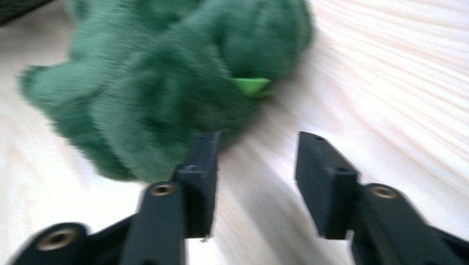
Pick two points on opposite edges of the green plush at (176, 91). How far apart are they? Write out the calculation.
True size ≈ 12.6 cm
Endpoints: (21, 91), (268, 91)
Size in pixels = 268 − 21 = 247 px
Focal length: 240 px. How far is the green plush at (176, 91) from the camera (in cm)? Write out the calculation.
Depth = focal length × true size ÷ size in pixels = 240 × 12.6 ÷ 247 = 12.2 cm
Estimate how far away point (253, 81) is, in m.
0.134
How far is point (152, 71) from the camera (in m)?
0.113
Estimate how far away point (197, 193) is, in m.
0.071
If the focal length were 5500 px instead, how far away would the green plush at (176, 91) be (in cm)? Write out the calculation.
Depth = focal length × true size ÷ size in pixels = 5500 × 12.6 ÷ 247 = 280.6 cm
